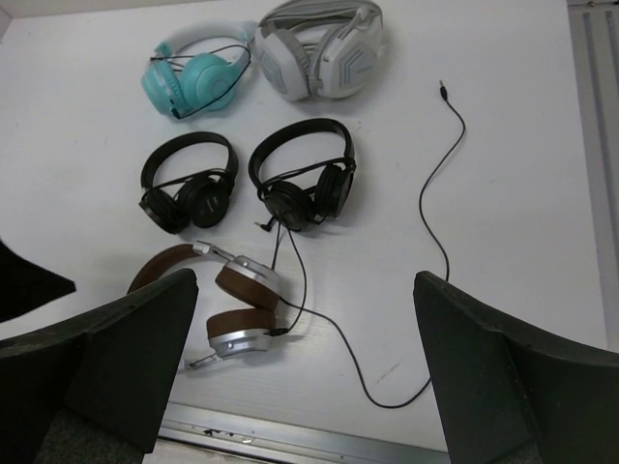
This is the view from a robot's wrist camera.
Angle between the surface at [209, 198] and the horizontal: 74°
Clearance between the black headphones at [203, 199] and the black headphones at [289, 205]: 2.0 centimeters
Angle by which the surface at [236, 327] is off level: 3°
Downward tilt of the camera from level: 66°
